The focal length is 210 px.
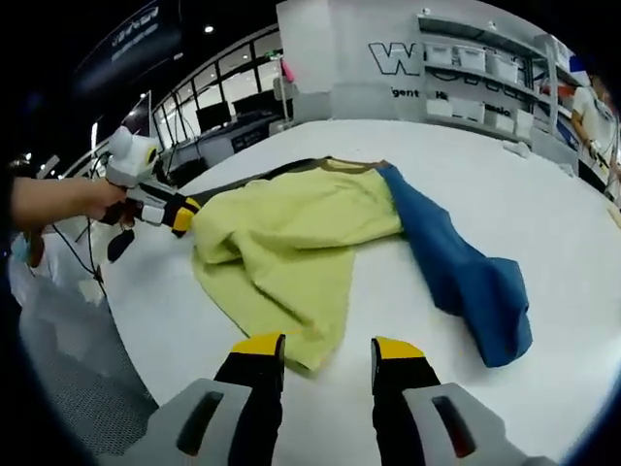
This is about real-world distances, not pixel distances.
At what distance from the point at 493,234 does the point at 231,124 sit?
9.299 feet

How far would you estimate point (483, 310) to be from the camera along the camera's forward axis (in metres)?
0.108

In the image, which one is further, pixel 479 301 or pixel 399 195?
pixel 399 195

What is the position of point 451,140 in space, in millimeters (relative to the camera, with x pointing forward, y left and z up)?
(541, -446, 354)

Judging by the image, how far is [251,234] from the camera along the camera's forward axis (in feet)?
0.668

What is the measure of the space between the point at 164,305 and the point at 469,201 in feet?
1.460

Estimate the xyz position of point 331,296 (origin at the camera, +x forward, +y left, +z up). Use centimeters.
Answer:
(17.1, -0.8, -4.6)

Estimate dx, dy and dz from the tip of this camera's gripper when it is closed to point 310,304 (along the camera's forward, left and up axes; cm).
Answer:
(4.1, 2.2, 0.3)

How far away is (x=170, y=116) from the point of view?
3548 mm

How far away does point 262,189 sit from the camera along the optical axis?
242 mm

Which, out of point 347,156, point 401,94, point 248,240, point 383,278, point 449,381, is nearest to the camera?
point 449,381

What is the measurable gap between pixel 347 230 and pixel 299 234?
59 millimetres

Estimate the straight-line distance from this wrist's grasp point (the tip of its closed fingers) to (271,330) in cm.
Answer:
6.1

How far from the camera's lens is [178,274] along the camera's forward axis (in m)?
0.221

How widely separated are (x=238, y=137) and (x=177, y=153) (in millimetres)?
1199

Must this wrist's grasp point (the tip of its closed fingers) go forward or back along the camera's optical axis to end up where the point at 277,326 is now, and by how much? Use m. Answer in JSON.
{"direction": "forward", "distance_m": 0.028}

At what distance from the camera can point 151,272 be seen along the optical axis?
0.233m

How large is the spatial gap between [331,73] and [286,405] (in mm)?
2726

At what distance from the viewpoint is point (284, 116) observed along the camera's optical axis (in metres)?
2.254

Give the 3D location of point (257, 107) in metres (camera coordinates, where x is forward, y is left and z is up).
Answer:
(2.928, 1.150, 2.400)

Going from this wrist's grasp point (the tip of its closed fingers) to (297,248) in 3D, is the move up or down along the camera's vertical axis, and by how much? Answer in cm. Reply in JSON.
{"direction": "up", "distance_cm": 5.0}

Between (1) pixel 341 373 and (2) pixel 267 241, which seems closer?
(1) pixel 341 373

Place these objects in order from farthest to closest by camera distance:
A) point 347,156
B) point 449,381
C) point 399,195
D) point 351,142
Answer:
point 351,142 > point 347,156 > point 399,195 > point 449,381

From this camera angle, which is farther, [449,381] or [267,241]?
[267,241]

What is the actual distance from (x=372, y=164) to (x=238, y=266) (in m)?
0.298

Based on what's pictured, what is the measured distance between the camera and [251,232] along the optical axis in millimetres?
205

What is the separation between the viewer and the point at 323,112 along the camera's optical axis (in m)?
2.057
